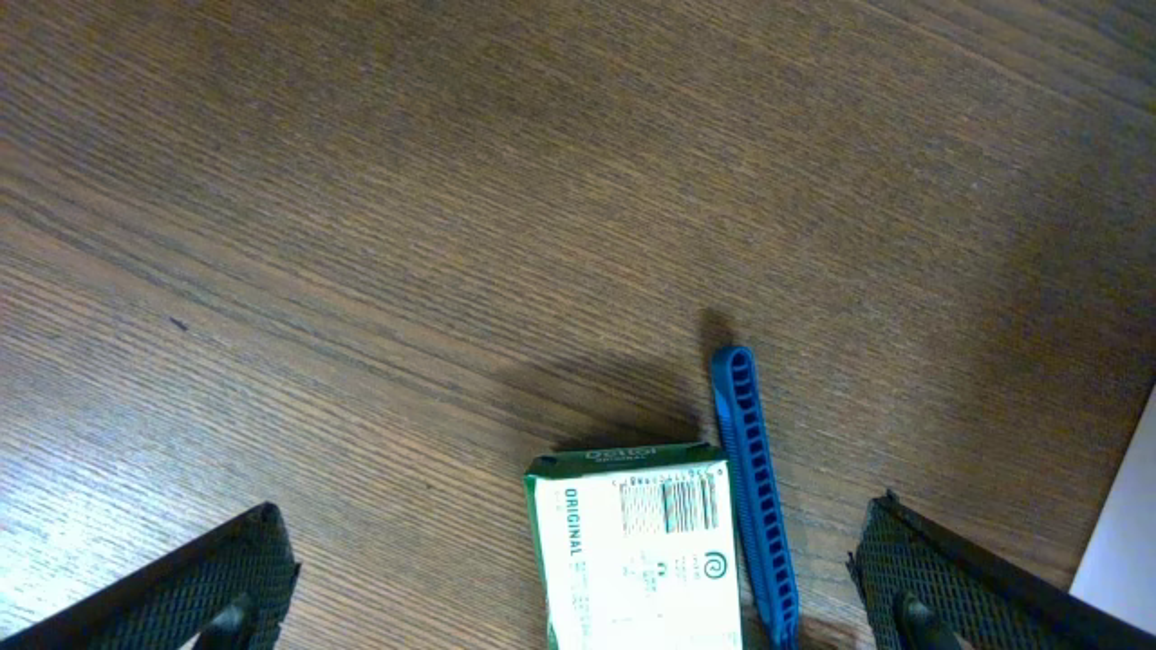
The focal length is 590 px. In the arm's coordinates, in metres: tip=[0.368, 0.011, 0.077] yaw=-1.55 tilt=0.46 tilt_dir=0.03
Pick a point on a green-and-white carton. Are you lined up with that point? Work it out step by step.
Green-and-white carton: pixel (633, 522)
Spot straight below the gripper: (576, 440)
Error right in the image ≈ 0.015 m
Error up in the image ≈ -0.017 m
Image right, in the arm's axes = (cos(yaw), sin(yaw)) = (cos(-1.55), sin(-1.55)) = (0.021, -1.000)
Image up, in the arm's axes = (-sin(yaw), cos(yaw)) = (1.000, 0.021)
Move = error right × image right + error up × image up = 0.015 × (0.021, -1.000) + (-0.017) × (1.000, 0.021) = (-0.017, -0.015) m
Goal = tip + move = (0.368, 0.011) + (-0.017, -0.015) = (0.351, -0.004) m
Distance to move = √((-0.017)² + (-0.015)²) = 0.023 m
Lined up (within 0.02 m)? 0.023 ≥ 0.02, so no
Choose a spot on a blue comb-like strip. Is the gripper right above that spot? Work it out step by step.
Blue comb-like strip: pixel (732, 362)
Spot straight below the gripper: (576, 440)
Error right in the image ≈ 0.046 m
Error up in the image ≈ 0.024 m
Image right, in the arm's axes = (cos(yaw), sin(yaw)) = (cos(-1.55), sin(-1.55)) = (0.021, -1.000)
Image up, in the arm's axes = (-sin(yaw), cos(yaw)) = (1.000, 0.021)
Move = error right × image right + error up × image up = 0.046 × (0.021, -1.000) + 0.024 × (1.000, 0.021) = (0.025, -0.045) m
Goal = tip + move = (0.368, 0.011) + (0.025, -0.045) = (0.393, -0.034) m
Distance to move = √(0.025² + (-0.045)²) = 0.051 m
Lined up (within 0.02 m)? 0.051 ≥ 0.02, so no
